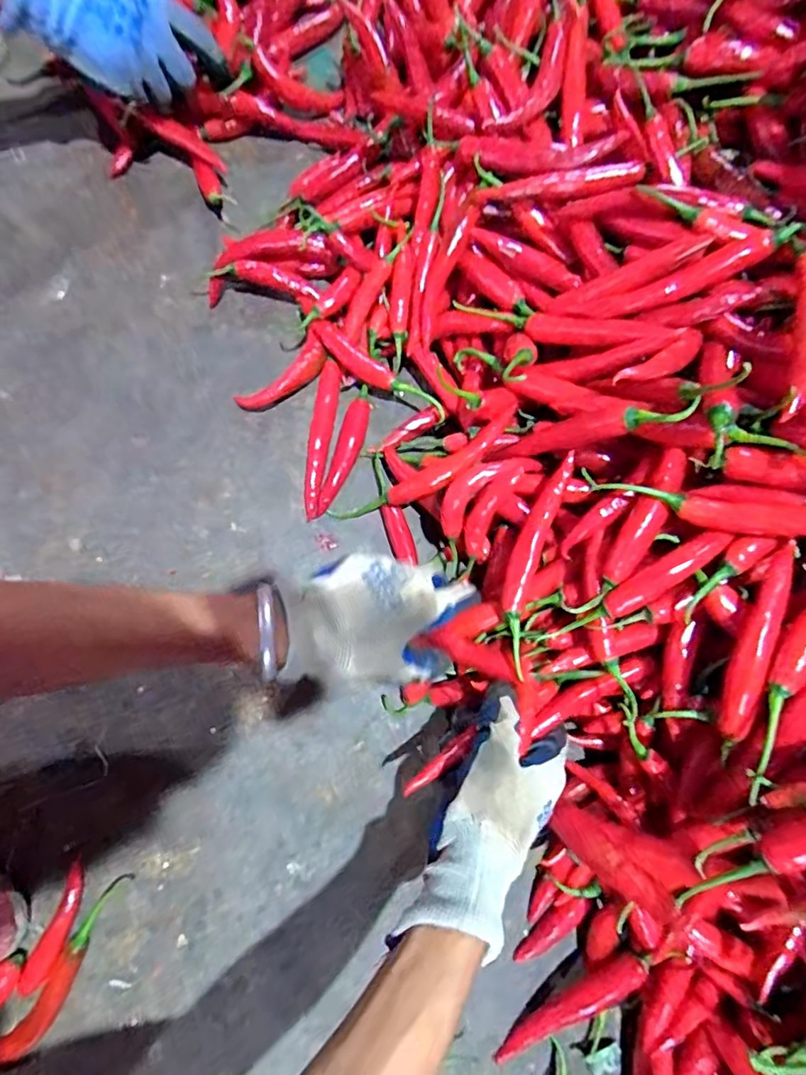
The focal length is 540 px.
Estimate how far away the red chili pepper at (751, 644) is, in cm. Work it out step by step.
Opposite edges: (785, 544), (727, 748)
Physical size ≈ 12.0 cm
Size in the image = sqrt((785 - 727)^2 + (748 - 544)^2) = 212 px
Depth = focal length * physical size / size in the image = 540 * 12.0 / 212 = 30.6 cm
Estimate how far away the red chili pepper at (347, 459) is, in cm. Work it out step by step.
Opposite edges: (364, 388), (325, 511)
Physical size ≈ 11.0 cm
Size in the image = sqrt((364 - 325)^2 + (511 - 388)^2) = 129 px
Depth = focal length * physical size / size in the image = 540 * 11.0 / 129 = 46.0 cm
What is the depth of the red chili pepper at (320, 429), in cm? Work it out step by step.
Opposite edges: (333, 360), (306, 518)
Physical size ≈ 13.6 cm
Size in the image = sqrt((333 - 306)^2 + (518 - 360)^2) = 160 px
Depth = focal length * physical size / size in the image = 540 * 13.6 / 160 = 45.9 cm
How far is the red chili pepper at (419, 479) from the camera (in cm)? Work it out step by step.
Opposite edges: (335, 518), (515, 407)
Physical size ≈ 16.7 cm
Size in the image = sqrt((515 - 335)^2 + (518 - 407)^2) = 211 px
Depth = focal length * physical size / size in the image = 540 * 16.7 / 211 = 42.7 cm
